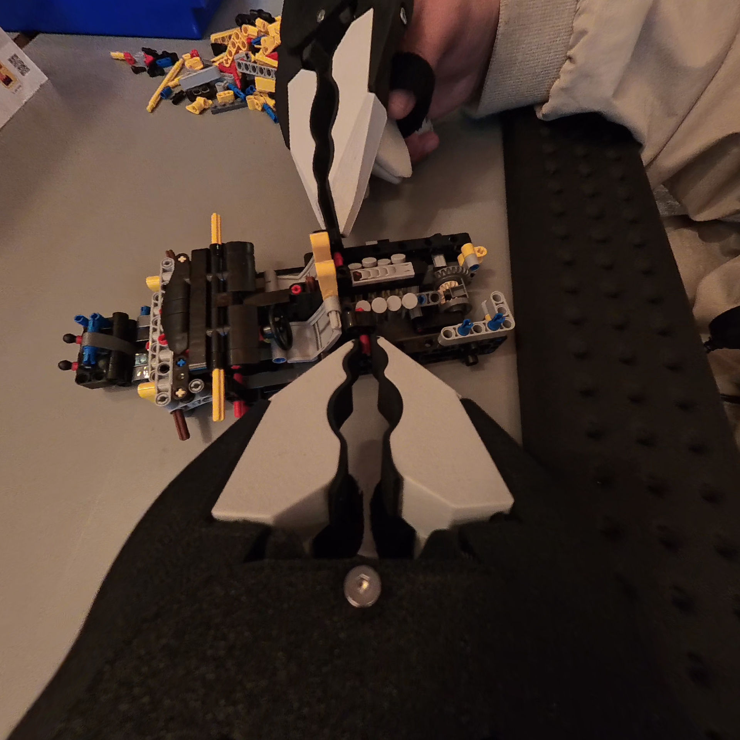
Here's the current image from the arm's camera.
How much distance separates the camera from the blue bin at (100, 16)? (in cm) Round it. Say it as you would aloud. thirty-two centimetres
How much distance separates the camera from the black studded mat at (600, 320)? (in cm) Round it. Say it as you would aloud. eighteen centimetres
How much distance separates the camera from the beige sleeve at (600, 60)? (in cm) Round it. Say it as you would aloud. twenty centimetres
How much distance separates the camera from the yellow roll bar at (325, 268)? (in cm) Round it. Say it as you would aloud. fourteen centimetres
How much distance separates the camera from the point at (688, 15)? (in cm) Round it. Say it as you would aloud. nineteen centimetres
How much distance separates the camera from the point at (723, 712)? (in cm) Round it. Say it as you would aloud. eleven centimetres
